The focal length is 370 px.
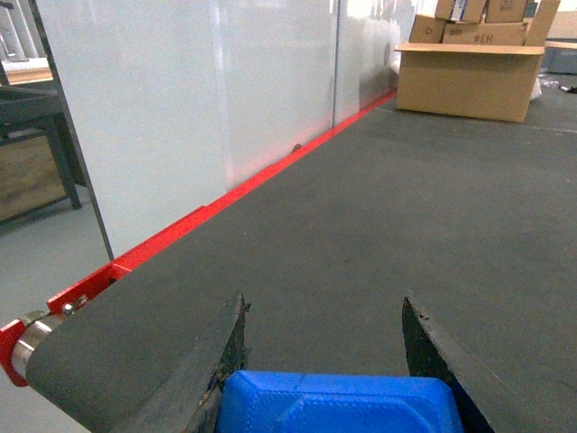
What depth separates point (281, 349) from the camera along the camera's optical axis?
395 millimetres

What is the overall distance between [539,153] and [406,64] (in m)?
0.586

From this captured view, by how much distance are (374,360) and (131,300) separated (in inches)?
12.30

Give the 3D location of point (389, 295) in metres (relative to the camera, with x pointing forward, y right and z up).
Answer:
(0.471, 0.121, -0.094)

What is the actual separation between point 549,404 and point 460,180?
0.559 meters

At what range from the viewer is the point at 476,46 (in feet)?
3.831

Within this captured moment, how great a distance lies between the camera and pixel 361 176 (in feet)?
2.730

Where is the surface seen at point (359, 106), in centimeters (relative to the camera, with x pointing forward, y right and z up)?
(140.6, 24.6, 45.3)

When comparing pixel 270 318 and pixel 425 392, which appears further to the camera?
pixel 270 318

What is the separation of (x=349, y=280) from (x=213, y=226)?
0.266 m

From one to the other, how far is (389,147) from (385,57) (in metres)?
0.765

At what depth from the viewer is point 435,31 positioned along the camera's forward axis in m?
1.269

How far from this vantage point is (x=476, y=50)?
3.754 feet

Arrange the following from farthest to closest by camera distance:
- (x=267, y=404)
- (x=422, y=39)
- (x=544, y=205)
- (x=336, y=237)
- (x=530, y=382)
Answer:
1. (x=422, y=39)
2. (x=544, y=205)
3. (x=336, y=237)
4. (x=530, y=382)
5. (x=267, y=404)

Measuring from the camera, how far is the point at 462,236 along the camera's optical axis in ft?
1.966

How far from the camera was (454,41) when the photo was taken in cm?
124.1

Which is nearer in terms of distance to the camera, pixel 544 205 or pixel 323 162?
pixel 544 205

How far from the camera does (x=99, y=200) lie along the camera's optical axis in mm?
1071

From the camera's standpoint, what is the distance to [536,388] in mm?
346

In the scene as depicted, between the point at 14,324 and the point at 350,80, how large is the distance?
117.3cm

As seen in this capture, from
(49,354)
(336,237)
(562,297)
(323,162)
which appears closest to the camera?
(49,354)

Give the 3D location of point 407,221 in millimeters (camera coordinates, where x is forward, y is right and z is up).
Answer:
(645, 198, 3)
